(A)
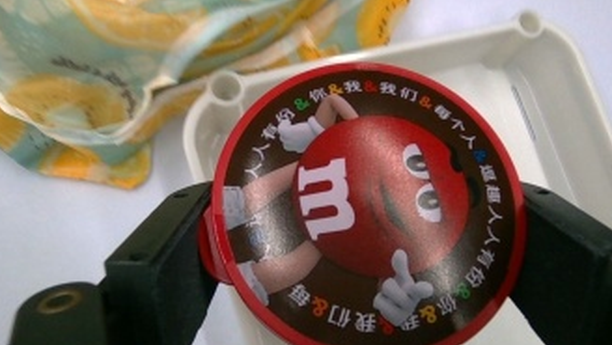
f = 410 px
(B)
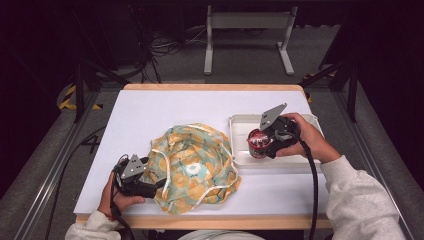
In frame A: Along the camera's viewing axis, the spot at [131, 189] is 8 inches out.
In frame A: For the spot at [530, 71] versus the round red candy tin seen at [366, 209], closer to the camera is the round red candy tin seen at [366, 209].
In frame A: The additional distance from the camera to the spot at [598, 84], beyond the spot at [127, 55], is 4 inches.
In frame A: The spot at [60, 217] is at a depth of 8 inches.
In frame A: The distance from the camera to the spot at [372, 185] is 3 inches.
